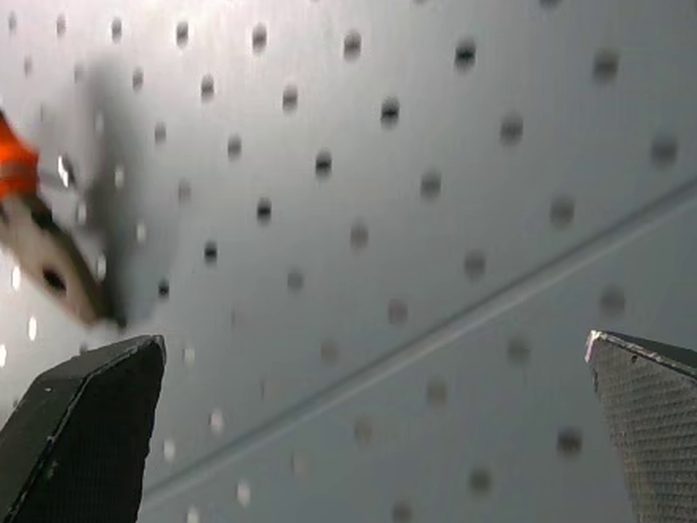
The point at 288,457 has a depth from the camera of 188 mm.
The photo places the point at 60,177 at a depth of 237 mm.
As far as I can tell, the point at 163,229 is 216 mm from the camera.
Measured from the camera, the point at 267,174 is 196 mm away.
In this image, the depth of the point at 26,430 is roughly 65 mm.
Between the point at 226,422 and the point at 448,348, the one lying at greater depth is the point at 226,422.
From the point at 267,174 to the point at 26,430 it is 139 mm.
